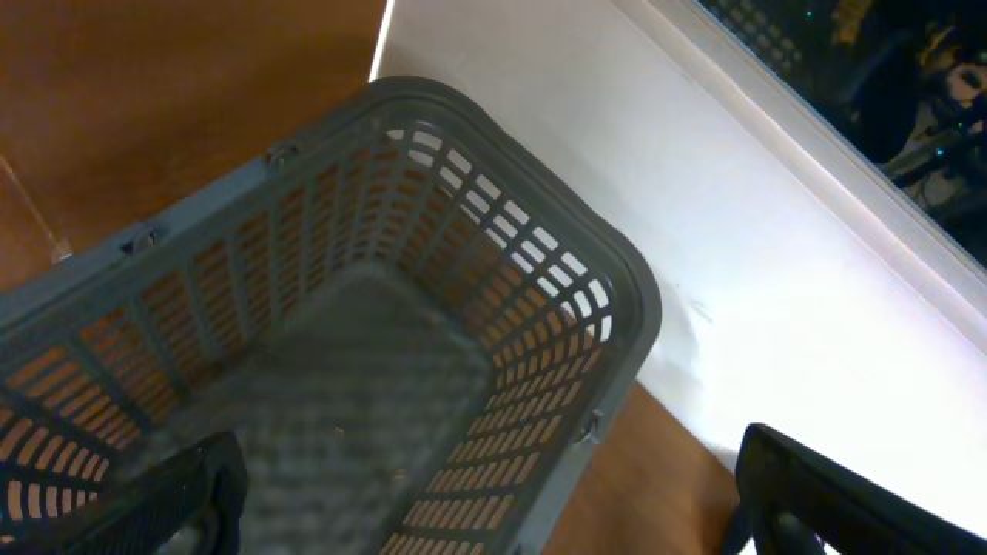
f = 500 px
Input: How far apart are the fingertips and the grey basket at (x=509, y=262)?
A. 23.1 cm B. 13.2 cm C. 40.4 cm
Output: C. 40.4 cm
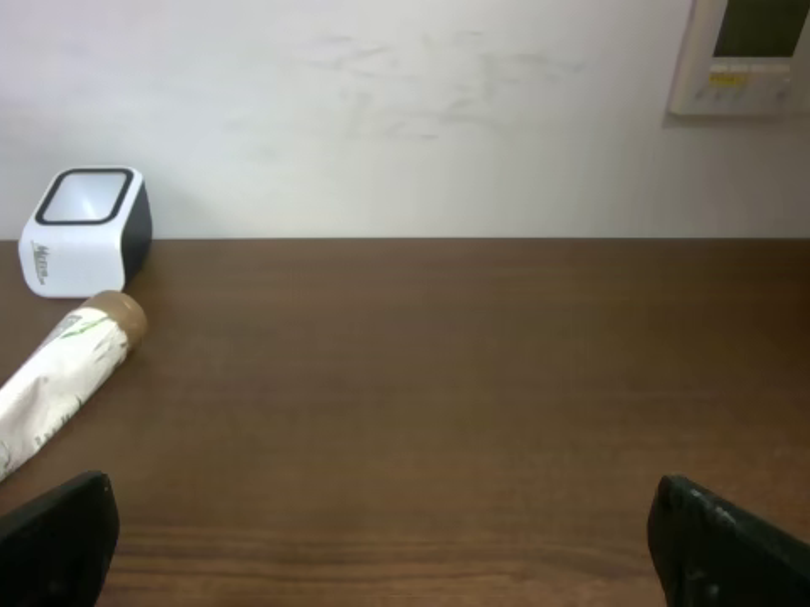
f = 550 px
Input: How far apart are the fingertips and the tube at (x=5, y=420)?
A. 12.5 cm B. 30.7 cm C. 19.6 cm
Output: B. 30.7 cm
